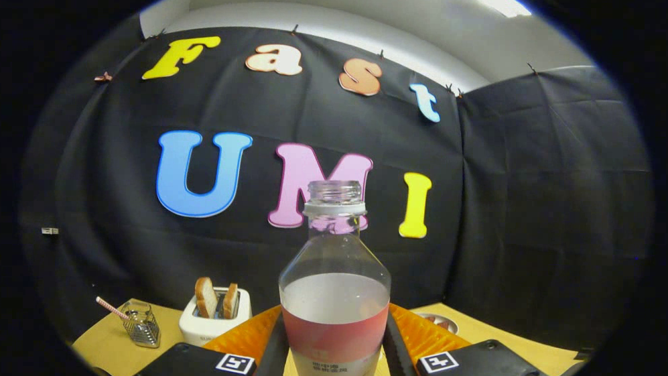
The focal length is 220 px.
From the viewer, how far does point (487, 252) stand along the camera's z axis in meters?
0.827

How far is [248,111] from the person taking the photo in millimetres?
647

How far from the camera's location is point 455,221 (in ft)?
3.154

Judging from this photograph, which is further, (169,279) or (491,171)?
(491,171)

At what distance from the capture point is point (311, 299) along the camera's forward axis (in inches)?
3.47

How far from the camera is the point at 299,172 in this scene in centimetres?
67.4

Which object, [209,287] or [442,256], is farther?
[442,256]

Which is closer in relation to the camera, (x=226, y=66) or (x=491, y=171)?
(x=226, y=66)

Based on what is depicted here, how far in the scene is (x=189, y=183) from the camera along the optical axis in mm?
539

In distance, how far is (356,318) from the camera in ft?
0.274

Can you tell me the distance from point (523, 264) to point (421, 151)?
767 millimetres

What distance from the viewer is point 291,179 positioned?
0.661 metres

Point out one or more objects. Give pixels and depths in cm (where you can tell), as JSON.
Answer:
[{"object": "round coaster", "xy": [444, 322]}, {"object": "juice bottle", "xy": [334, 314], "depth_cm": 8.4}, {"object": "small wire-mesh cup", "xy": [141, 325]}, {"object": "white toaster", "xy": [214, 324], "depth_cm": 23.7}]

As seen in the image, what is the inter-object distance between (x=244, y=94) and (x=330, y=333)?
2.593 feet

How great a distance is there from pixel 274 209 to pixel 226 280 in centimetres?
28.4

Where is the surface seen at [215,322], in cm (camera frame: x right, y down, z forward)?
(-19.1, 23.1, 24.3)

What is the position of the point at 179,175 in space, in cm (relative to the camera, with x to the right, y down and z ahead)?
(-45.3, -6.0, 53.0)

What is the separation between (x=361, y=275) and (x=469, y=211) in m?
1.113
